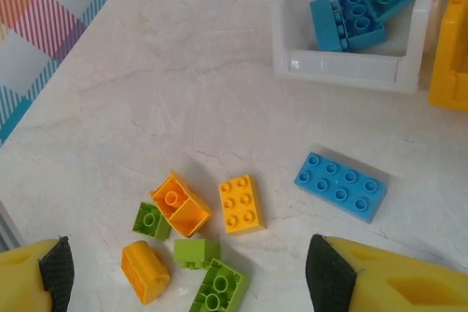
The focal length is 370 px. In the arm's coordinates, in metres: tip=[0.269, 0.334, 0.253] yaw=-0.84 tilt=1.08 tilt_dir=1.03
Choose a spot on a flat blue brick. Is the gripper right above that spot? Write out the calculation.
Flat blue brick: pixel (341, 186)
Spot straight below the gripper: (342, 309)
Error right in the image ~ 0.021 m
Error up in the image ~ 0.086 m
Image right, in the arm's axes = (cos(yaw), sin(yaw)) = (cos(-0.84), sin(-0.84)) = (0.667, -0.745)
Image up, in the arm's axes = (-sin(yaw), cos(yaw)) = (0.745, 0.667)
Move = error right * image right + error up * image up = 0.021 * (0.667, -0.745) + 0.086 * (0.745, 0.667) = (0.078, 0.042) m
New position = tip + move = (0.269, 0.334) + (0.078, 0.042) = (0.347, 0.376) m
Distance to move = sqrt(0.078**2 + 0.042**2) = 0.089 m
Lined up (within 0.02 m)? 0.089 >= 0.02, so no
